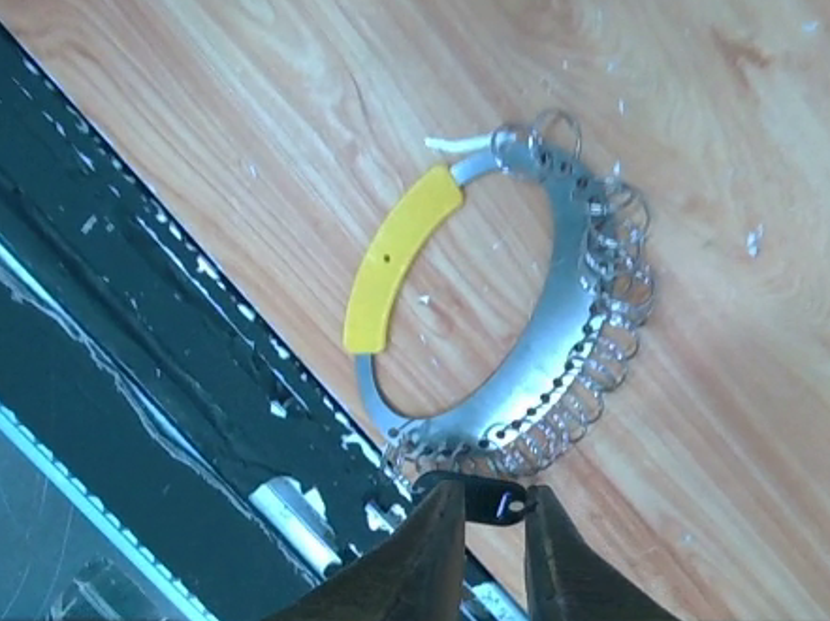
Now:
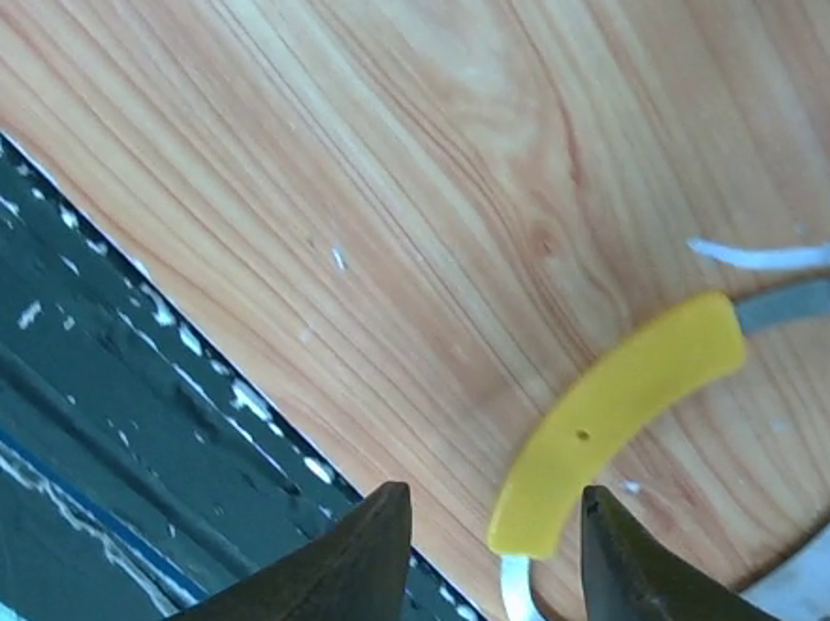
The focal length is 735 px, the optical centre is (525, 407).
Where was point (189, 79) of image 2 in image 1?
[180, 84]
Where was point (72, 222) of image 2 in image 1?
[117, 166]
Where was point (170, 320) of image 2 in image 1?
[165, 219]
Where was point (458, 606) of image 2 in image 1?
[335, 412]
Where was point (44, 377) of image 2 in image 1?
[91, 265]
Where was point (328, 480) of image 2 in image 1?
[252, 319]
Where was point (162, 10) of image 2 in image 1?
[170, 52]
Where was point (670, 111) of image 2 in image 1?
[402, 75]
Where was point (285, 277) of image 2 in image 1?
[226, 184]
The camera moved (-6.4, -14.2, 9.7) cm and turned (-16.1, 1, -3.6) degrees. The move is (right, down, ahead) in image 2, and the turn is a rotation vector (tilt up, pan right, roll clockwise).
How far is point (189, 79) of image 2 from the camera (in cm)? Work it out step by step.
In image 1: (180, 84)
Lens distortion: small
Corrected for the turn = (180, 84) rotated by (16.1, -1, 3.6) degrees = (126, -239)
Parallax in y = -239 - 79 = -318 px
Pixels from centre = -239 - 407 = -646 px
Depth = (focal length · move down - pixels from centre · move ahead) / parallax = (735 · (-14.2) - (-646) · 9.7) / (-318) = (-10437 - (-6266.2)) / (-318) = -4170.8 / (-318) = 13.1 cm
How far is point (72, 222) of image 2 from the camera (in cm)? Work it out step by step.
In image 1: (117, 166)
Lens distortion: small
Corrected for the turn = (117, 166) rotated by (16.1, -1, 3.6) degrees = (60, -130)
Parallax in y = -130 - 222 = -352 px
Pixels from centre = -130 - 407 = -537 px
Depth = (focal length · move down - pixels from centre · move ahead) / parallax = (735 · (-14.2) - (-537) · 9.7) / (-352) = (-10437 - (-5208.9)) / (-352) = -5228.1 / (-352) = 14.9 cm
